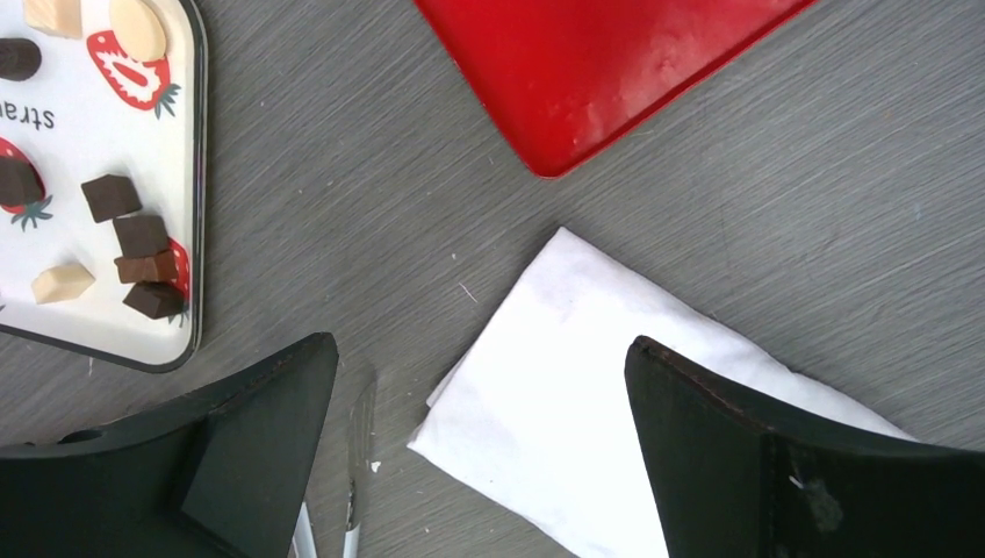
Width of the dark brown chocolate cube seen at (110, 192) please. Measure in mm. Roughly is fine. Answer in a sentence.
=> I'd estimate 31 mm.
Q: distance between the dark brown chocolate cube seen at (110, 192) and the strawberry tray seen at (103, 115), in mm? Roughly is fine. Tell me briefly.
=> Around 52 mm, point to point.
